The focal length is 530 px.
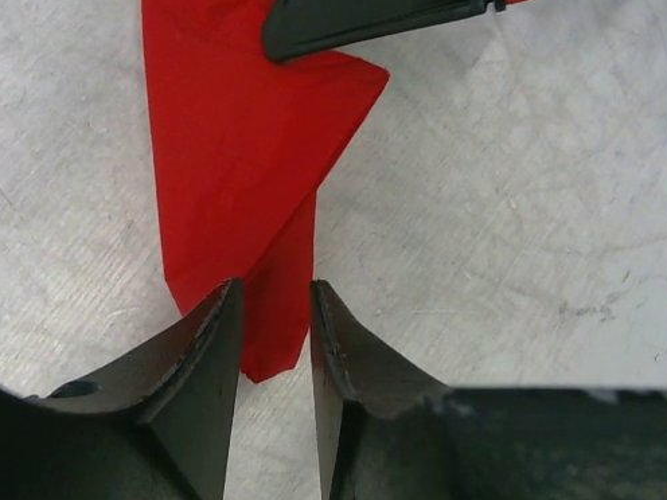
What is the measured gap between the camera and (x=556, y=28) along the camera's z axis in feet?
0.83

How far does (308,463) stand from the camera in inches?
8.38

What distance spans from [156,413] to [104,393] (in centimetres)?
1.3

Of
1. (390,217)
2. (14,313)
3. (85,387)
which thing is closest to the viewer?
(85,387)

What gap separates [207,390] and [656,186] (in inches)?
10.00

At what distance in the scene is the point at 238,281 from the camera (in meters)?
0.14

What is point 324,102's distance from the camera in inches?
7.81

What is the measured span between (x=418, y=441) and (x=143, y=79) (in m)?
0.20

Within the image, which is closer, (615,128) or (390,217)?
(390,217)

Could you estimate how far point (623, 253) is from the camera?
25.8 cm

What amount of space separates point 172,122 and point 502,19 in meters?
0.16

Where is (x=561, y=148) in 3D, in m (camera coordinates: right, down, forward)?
(0.106, -0.047, 0.251)

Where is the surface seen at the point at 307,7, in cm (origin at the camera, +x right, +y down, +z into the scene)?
(-0.9, -8.1, 17.4)

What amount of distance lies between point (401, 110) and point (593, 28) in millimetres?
111

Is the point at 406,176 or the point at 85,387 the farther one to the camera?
the point at 406,176

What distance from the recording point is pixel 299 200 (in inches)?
7.75

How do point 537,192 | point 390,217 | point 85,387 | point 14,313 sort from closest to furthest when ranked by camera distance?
1. point 85,387
2. point 14,313
3. point 390,217
4. point 537,192

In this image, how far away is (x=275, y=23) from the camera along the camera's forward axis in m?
0.18

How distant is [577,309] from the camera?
25.0 centimetres

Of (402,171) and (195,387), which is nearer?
(195,387)

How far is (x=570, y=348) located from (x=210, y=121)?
0.615 ft

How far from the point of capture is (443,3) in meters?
0.16

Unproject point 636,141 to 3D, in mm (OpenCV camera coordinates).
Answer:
(147, -53, 263)
